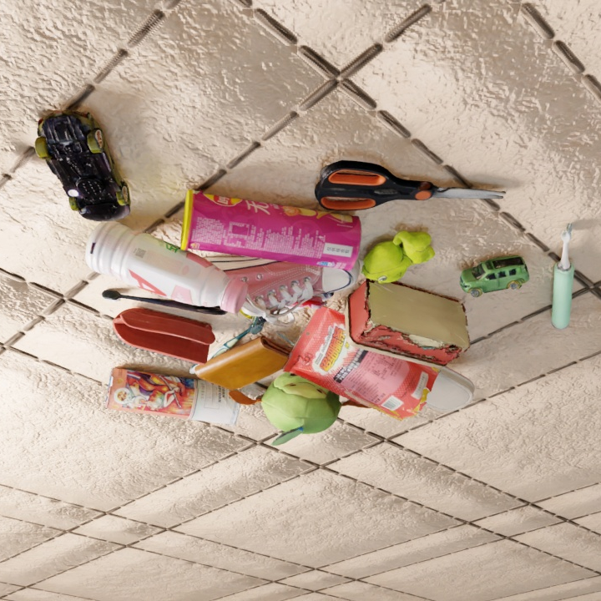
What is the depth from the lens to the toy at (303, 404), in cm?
119.9
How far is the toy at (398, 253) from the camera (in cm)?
99.9
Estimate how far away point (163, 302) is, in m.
1.053
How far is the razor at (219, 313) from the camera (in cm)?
108.5
